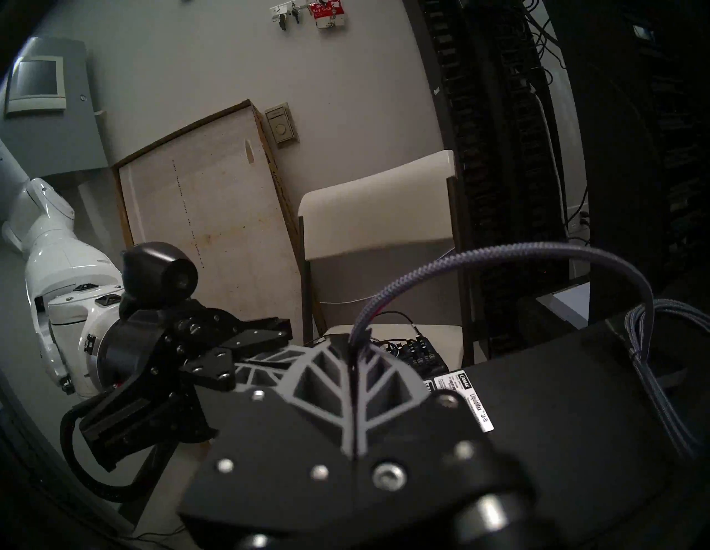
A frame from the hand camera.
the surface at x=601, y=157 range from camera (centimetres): 29
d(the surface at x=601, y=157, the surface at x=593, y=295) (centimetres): 22
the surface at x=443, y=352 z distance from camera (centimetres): 59
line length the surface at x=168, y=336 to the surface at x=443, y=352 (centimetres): 57
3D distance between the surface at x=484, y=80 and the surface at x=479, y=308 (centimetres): 79
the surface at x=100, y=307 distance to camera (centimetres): 18
